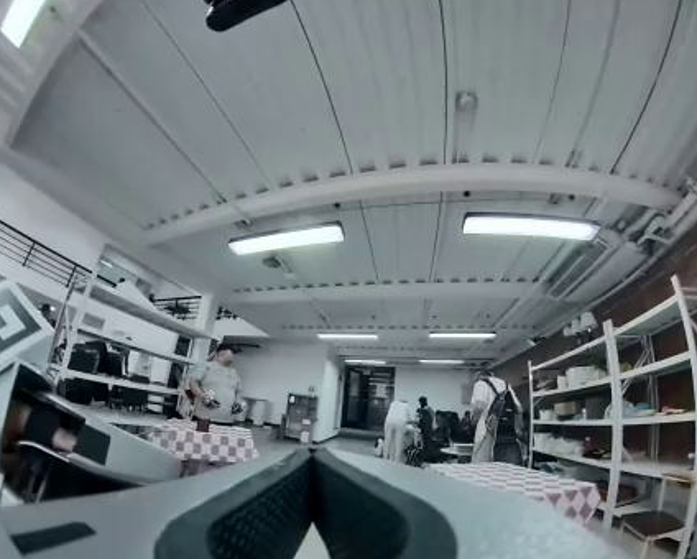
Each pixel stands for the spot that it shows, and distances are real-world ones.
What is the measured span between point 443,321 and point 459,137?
3.896 m

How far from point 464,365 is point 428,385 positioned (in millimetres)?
1053

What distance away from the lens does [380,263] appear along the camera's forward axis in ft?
10.932

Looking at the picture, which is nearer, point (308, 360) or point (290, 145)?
point (290, 145)

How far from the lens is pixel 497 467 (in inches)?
48.71

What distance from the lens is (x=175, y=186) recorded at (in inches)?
83.94

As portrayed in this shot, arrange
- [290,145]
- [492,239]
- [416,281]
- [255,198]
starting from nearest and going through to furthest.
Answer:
[290,145], [255,198], [492,239], [416,281]

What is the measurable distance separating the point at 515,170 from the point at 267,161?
1.955 meters

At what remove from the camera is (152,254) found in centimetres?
315.1

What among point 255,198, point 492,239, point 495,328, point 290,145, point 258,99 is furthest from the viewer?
point 495,328

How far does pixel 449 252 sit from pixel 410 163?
137.0 centimetres

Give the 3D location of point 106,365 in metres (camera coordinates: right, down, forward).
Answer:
(-2.597, 0.823, 1.814)

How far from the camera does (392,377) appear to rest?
19.959 feet

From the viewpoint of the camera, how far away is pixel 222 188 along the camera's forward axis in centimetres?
221.7

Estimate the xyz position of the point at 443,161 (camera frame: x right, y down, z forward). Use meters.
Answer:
(0.746, -0.930, 1.910)

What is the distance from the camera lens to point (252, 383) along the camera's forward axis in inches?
226.57

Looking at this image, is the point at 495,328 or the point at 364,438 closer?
the point at 495,328

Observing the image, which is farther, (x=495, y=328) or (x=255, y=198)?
(x=495, y=328)

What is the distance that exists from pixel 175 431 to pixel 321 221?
2.415 meters

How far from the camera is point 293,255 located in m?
3.260

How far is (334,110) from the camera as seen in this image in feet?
5.276

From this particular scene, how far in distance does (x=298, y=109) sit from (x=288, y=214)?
1134 mm

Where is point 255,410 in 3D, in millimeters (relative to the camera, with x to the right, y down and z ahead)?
(-2320, 3283, 5420)
